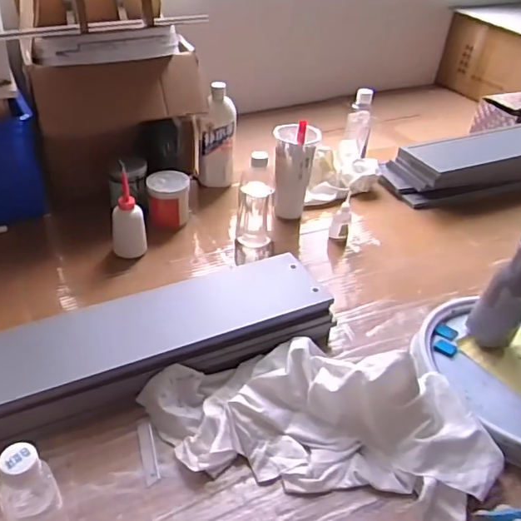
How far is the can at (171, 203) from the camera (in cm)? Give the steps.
Endpoints: (168, 170), (168, 229)
Real size ≈ 11.9 cm
Size in pixels = 229 - 170 = 59 px
Focal length ≈ 530 px
Depth = focal length × real size / size in pixels = 530 × 11.9 / 59 = 106.9 cm
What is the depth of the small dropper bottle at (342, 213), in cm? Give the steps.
Endpoints: (349, 190), (335, 241)
Real size ≈ 10.6 cm
Size in pixels = √((349 - 335)² + (241 - 190)²) = 53 px
Depth = focal length × real size / size in pixels = 530 × 10.6 / 53 = 106.0 cm
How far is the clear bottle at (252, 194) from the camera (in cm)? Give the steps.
Endpoints: (258, 151), (252, 248)
Real size ≈ 18.6 cm
Size in pixels = √((258 - 252)² + (248 - 151)²) = 97 px
Depth = focal length × real size / size in pixels = 530 × 18.6 / 97 = 101.6 cm
